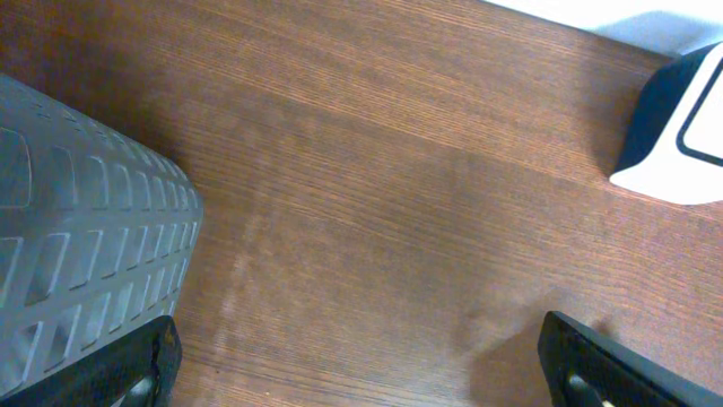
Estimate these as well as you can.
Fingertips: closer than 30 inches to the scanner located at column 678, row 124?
Yes.

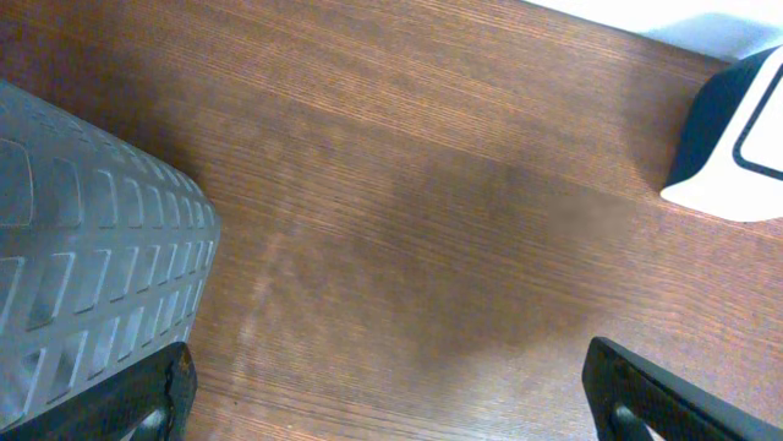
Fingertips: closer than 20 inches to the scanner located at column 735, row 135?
Yes.

